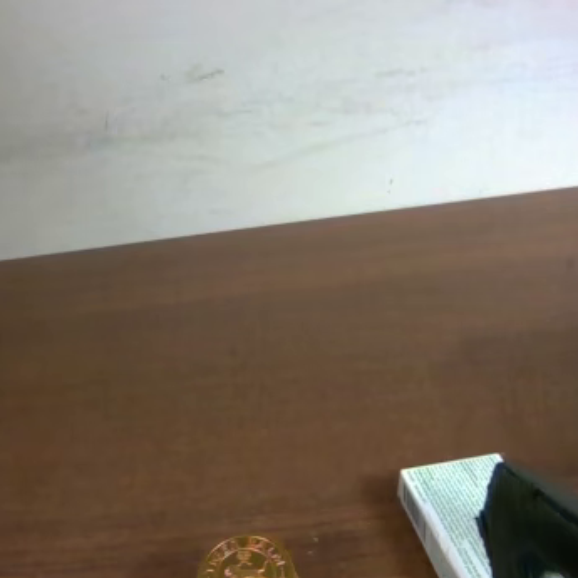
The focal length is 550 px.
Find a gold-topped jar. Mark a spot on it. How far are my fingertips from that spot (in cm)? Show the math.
Where the fingertips would meet: pixel (221, 495), depth ≈ 9.5 cm
Gold-topped jar: pixel (248, 575), depth ≈ 20.5 cm
Ahead = object depth − fingertip depth = 20.5 − 9.5 = 11.0 cm
Right of the fingertips ≈ 0.9 cm
Down from the fingertips ≈ 6.9 cm
Total distance = √(ahead² + right² + down²) = √(11.0² + 0.9² + 6.9²) = 13.0 cm
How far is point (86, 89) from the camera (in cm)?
54.8
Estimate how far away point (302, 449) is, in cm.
32.4
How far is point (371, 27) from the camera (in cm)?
51.4
